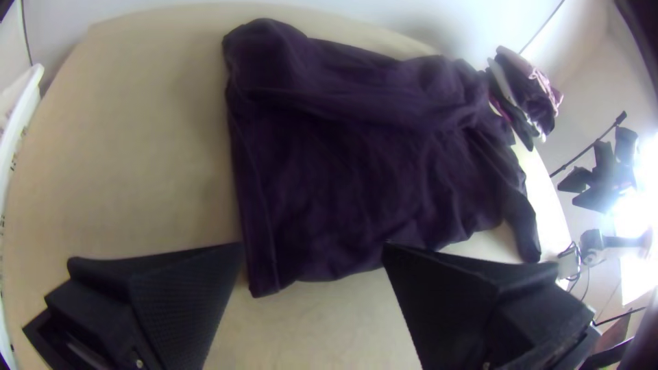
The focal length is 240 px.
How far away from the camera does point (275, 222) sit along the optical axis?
0.168m

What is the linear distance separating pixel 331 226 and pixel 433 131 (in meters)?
0.209

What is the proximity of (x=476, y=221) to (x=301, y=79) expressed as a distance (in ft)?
0.839

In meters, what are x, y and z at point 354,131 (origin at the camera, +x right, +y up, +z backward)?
(0.042, 0.059, -0.230)

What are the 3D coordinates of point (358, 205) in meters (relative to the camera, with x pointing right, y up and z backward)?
(0.039, -0.013, -0.194)

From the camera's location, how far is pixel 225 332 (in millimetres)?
127

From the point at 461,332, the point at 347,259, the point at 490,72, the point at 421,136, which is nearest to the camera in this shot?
the point at 461,332

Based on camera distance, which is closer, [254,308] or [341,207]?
[254,308]

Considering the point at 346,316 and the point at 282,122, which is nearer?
the point at 346,316

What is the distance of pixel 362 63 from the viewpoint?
0.985 ft

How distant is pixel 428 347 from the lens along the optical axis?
6.2 centimetres

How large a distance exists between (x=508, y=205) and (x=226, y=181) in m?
0.379

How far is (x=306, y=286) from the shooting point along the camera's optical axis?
6.26 inches

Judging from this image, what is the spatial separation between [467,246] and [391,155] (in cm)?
13.9

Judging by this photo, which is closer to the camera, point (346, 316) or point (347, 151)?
point (346, 316)

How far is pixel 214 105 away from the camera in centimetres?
20.6

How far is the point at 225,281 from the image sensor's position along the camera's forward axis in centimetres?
8.7

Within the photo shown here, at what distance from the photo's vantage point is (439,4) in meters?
0.487

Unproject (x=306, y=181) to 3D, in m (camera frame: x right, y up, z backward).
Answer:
(-0.005, 0.006, -0.191)

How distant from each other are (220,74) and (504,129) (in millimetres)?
485

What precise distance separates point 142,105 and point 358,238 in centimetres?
23.9

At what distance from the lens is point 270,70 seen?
200mm

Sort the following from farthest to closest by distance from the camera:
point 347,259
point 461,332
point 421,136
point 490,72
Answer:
point 490,72 > point 421,136 > point 347,259 > point 461,332
